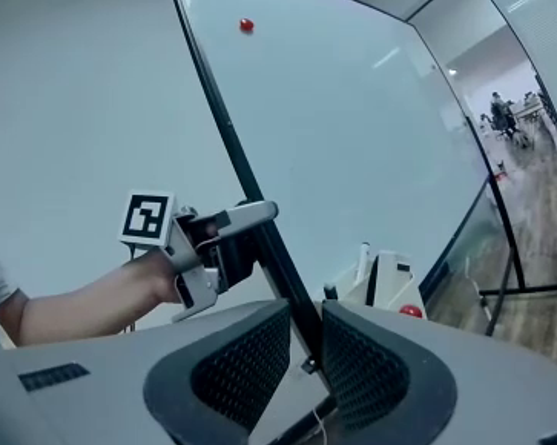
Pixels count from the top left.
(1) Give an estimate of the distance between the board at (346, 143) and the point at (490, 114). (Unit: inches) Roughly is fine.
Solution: Approximately 95 inches.
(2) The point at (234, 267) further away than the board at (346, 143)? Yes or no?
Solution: No
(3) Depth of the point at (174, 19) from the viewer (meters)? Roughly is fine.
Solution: Its depth is about 1.04 meters.
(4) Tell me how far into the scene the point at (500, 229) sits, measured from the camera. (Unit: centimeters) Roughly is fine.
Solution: Depth: 155 centimeters.
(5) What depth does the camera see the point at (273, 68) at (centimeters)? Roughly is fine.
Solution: That's 39 centimeters.
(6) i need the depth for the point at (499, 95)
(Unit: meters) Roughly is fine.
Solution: Depth: 1.39 meters.
